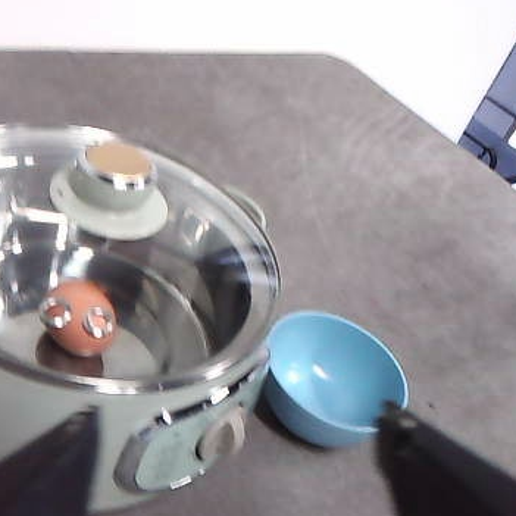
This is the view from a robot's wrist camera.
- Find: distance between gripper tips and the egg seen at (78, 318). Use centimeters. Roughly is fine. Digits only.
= 33
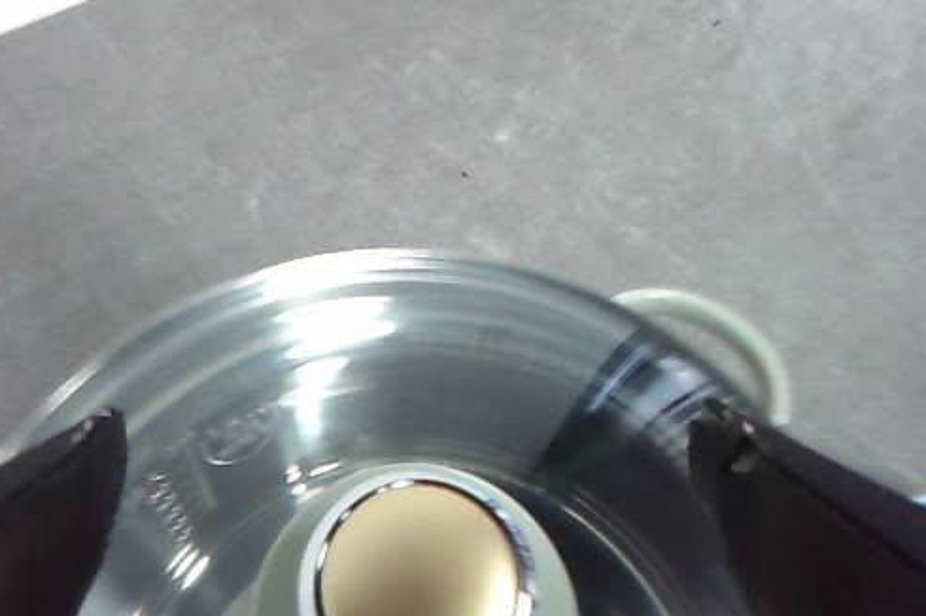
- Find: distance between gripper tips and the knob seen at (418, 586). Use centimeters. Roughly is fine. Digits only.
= 6
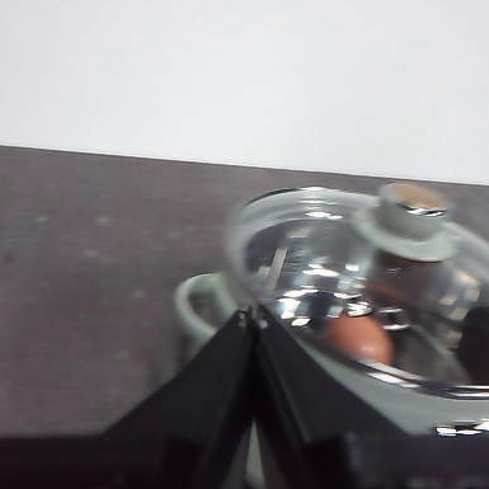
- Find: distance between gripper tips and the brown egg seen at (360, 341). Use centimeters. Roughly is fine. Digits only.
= 30
